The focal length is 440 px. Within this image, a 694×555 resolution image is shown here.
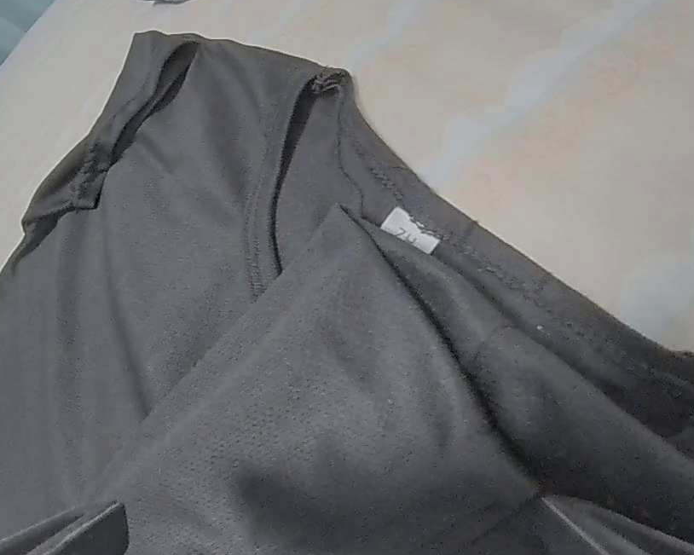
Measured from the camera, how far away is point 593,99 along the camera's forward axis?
0.126 metres

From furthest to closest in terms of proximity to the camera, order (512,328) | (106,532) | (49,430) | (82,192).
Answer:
(82,192) > (49,430) > (512,328) > (106,532)

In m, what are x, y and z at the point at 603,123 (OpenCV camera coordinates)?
(0.079, -0.047, 0.122)

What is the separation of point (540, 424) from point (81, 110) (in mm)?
419

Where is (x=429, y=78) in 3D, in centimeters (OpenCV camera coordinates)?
(3.2, -7.6, 16.1)

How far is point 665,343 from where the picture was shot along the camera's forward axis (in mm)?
93

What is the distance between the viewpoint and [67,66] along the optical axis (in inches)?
17.50

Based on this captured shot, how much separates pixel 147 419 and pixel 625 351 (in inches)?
5.90

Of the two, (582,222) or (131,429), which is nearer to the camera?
(582,222)

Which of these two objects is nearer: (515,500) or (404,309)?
(515,500)

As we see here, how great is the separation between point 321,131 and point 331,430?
0.118 meters

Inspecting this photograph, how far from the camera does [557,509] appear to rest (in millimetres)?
81

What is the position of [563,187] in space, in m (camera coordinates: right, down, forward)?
(0.063, -0.026, 0.121)

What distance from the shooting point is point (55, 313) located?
0.224 m

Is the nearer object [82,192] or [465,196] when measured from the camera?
[465,196]

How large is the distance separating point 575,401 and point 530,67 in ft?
0.373

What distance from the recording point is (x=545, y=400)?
9.7cm

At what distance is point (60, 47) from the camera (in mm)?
522

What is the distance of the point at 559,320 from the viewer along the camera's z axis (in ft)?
0.353

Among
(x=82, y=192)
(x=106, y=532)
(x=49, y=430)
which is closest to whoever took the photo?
(x=106, y=532)

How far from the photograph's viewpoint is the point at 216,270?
0.171m

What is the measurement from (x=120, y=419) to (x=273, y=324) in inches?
3.63

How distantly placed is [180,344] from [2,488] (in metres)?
0.165
